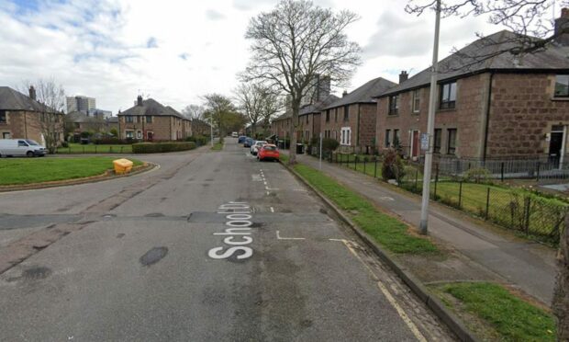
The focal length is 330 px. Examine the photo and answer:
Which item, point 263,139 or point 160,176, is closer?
point 160,176

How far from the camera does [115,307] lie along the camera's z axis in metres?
4.36

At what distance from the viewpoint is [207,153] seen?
137ft

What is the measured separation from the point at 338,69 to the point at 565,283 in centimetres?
2449

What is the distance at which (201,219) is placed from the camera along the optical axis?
9.12 meters

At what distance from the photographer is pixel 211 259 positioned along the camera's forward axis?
20.1 ft

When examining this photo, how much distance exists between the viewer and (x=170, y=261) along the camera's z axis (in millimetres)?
6008

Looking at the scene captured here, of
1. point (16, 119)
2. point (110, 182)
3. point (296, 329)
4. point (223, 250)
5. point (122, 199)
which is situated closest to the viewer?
point (296, 329)

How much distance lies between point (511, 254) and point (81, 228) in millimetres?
9742

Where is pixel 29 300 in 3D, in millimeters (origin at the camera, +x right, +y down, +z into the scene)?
(-3533, 1789, 4520)

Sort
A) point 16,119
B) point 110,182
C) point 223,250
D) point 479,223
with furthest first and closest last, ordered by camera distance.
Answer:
point 16,119
point 110,182
point 479,223
point 223,250

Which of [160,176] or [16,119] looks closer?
[160,176]

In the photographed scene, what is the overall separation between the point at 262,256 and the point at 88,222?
17.3 ft

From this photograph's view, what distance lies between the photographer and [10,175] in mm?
15586

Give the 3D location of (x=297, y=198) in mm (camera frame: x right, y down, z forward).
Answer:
(525, 1067, 12844)

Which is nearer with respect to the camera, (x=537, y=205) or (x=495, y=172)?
(x=537, y=205)

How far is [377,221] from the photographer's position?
8.74 metres

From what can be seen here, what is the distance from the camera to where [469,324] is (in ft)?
12.9

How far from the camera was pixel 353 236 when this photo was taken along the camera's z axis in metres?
8.00

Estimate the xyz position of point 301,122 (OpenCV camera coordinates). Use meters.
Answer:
(2.99, -8.48, 57.38)

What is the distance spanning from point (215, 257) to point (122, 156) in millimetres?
32181

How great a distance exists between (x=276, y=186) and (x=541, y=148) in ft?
51.7

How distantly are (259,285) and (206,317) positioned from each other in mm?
1114
